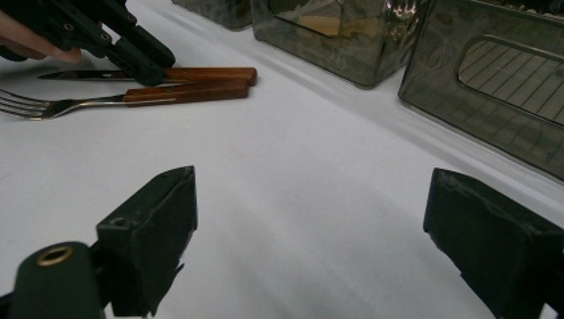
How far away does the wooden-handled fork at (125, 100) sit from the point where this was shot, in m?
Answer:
around 0.226 meters
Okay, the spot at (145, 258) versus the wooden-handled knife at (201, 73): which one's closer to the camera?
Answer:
the spot at (145, 258)
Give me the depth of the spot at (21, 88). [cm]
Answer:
around 25.8 centimeters
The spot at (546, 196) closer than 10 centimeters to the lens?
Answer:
no
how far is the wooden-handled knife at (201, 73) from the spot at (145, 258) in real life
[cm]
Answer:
around 20.2 centimeters
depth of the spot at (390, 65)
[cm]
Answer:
around 23.2 centimeters
